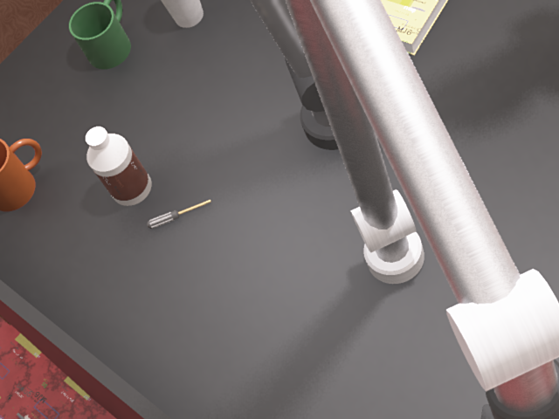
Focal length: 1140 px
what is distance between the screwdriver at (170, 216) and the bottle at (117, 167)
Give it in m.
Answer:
0.11
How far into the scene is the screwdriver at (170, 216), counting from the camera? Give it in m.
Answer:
1.63
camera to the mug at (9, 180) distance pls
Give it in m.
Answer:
1.67
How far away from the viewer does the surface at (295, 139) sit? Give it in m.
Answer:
1.66
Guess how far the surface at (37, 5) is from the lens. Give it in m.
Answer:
2.30
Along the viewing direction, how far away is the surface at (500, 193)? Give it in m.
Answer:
1.54
